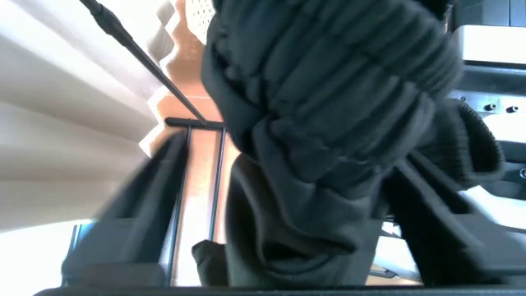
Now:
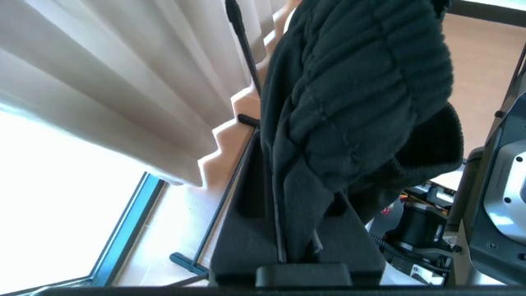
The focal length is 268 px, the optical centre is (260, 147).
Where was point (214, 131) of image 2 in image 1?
[141, 144]
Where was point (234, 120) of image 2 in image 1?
[161, 125]
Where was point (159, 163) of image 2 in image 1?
[83, 211]
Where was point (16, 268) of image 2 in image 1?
out of view
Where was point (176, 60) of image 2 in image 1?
[59, 86]
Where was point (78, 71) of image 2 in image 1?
out of view
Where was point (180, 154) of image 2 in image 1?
[109, 187]
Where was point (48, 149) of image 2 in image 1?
out of view
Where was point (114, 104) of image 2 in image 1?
out of view
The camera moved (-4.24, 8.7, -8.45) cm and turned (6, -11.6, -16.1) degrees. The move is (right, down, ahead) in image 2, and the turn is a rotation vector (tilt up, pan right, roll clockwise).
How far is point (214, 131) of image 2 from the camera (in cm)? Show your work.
Same point in image 1: (141, 144)
Lens distortion: small
With the camera's turn undone = (141, 144) rotated by (-6, 11.6, 16.1) degrees = (202, 148)
Shift in y = 148 - 131 = 17 px
Pixels from centre = 148 - 147 = 1 px
Depth = (focal length · move down - pixels from centre · move ahead) / shift = (268 · 8.7 - 1 · (-8.45)) / 17 = (2331.6 - (-8.45)) / 17 = 2340.05 / 17 = 137.7 cm
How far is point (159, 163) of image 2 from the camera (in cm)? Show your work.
Same point in image 1: (83, 211)
Lens distortion: small
With the camera's turn undone = (83, 211) rotated by (-6, 11.6, 16.1) degrees = (136, 192)
Shift in y = 192 - 163 = 29 px
Pixels from centre = 192 - 147 = 45 px
Depth = (focal length · move down - pixels from centre · move ahead) / shift = (268 · 8.7 - 45 · (-8.45)) / 29 = (2331.6 - (-380.25)) / 29 = 2711.85 / 29 = 93.5 cm
